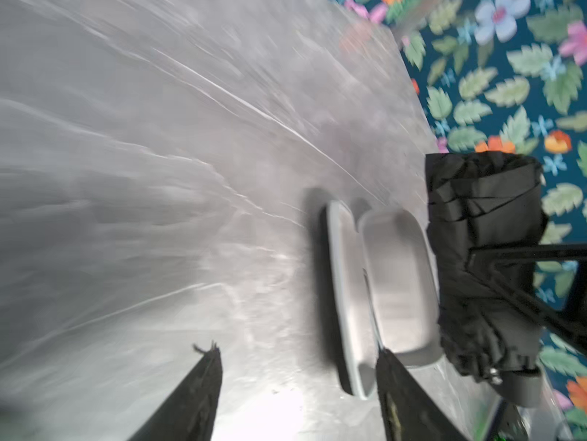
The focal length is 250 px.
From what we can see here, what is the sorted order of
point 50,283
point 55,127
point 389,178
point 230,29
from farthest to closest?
point 389,178 → point 230,29 → point 55,127 → point 50,283

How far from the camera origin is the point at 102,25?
0.218 metres

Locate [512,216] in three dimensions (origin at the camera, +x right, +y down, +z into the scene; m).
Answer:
(0.140, -0.002, 0.150)

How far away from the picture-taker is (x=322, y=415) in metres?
0.225

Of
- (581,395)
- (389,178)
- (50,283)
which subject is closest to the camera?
(50,283)

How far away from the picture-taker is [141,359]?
0.168 metres

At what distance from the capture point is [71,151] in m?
0.180

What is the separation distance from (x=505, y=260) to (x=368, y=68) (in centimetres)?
43.9

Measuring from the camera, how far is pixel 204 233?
0.214m

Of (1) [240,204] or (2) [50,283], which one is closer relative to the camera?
(2) [50,283]

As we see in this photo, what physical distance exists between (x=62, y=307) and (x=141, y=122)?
5.47 inches

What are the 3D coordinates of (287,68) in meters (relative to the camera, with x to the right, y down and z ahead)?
(-0.008, -0.193, 0.337)

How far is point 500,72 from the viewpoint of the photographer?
51.0 cm

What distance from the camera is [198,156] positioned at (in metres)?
0.231

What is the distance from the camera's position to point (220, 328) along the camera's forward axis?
0.656 feet

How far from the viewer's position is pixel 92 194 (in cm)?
18.0

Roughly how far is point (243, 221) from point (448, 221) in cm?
17.2

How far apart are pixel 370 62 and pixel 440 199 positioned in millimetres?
415

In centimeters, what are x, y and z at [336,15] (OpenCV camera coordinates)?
(8.1, -36.0, 46.1)

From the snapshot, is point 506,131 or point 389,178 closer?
point 389,178

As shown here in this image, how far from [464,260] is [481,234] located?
0.023 meters

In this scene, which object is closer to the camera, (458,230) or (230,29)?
(458,230)

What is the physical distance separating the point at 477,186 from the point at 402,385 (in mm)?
138
